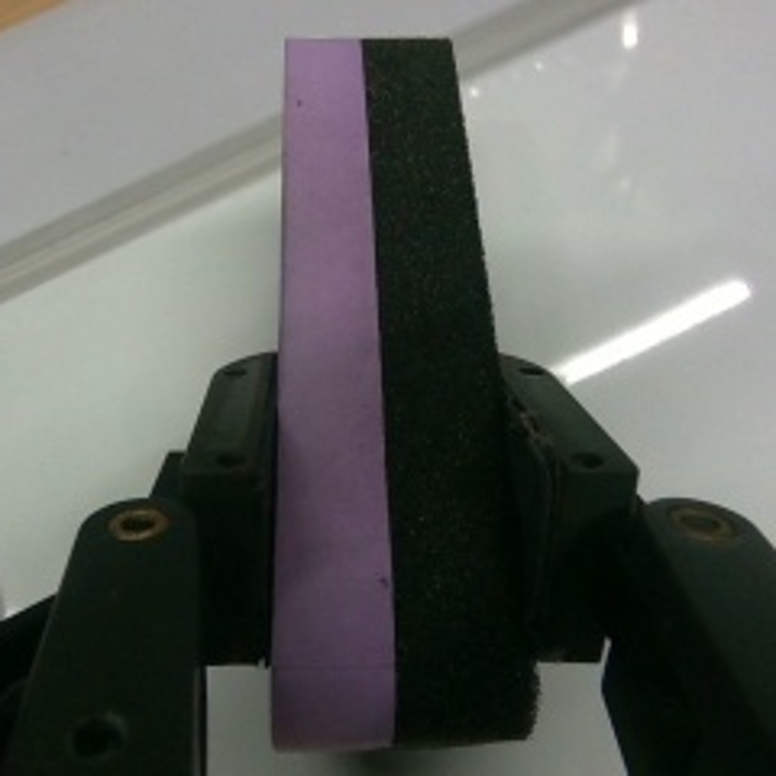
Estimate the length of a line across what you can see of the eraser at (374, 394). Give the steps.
Actual span ≈ 2.6 cm
Endpoints: (279, 394), (502, 394)
Span in the image = 502 - 279 = 223 px
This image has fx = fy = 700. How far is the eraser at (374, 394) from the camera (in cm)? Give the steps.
Distance = focal length × actual span / span in the image = 700 × 2.6 / 223 = 8.2 cm
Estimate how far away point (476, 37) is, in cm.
18.8
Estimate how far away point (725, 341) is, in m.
0.140
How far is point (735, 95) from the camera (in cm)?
16.6
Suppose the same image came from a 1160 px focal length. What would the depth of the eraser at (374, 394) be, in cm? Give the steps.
Distance = focal length × actual span / span in the image = 1160 × 2.6 / 223 = 13.5 cm
